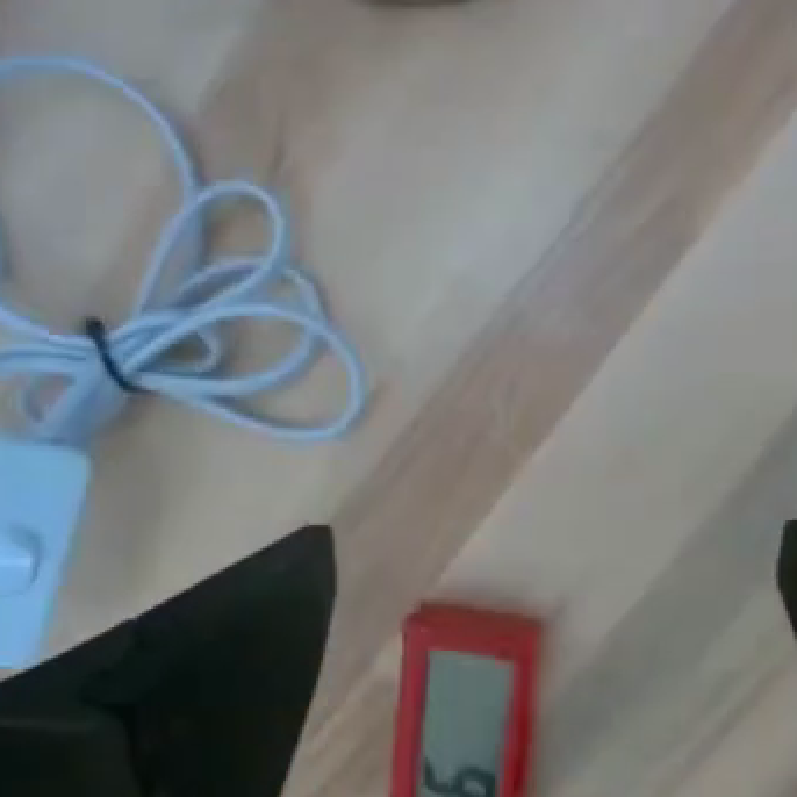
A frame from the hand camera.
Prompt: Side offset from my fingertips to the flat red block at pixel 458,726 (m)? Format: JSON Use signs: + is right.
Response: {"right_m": -0.021}

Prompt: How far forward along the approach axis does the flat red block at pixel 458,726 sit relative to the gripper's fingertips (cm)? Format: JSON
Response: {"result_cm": 6.1}

